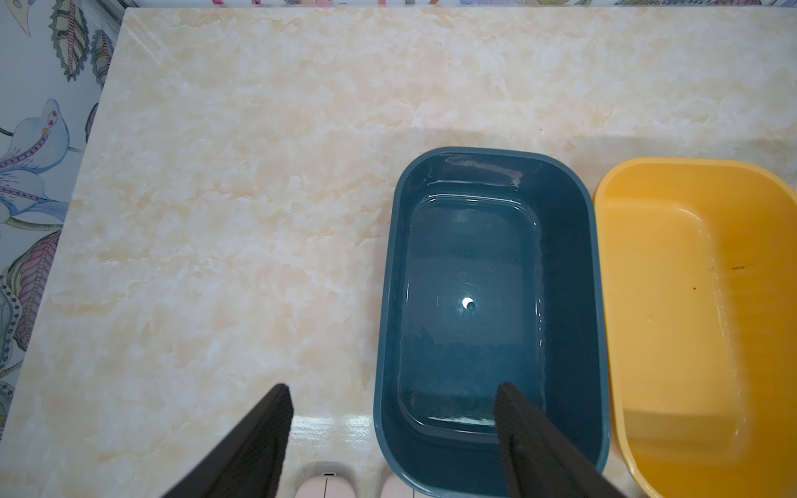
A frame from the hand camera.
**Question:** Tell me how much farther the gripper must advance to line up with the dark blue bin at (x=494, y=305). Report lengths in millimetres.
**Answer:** Approximately 155 millimetres.

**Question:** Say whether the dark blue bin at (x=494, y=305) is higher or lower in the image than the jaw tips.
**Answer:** Higher.

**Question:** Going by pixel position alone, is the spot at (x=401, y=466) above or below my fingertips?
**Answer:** Below.

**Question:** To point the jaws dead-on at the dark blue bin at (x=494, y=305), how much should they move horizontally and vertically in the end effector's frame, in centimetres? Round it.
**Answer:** 10 centimetres right / 8 centimetres down.

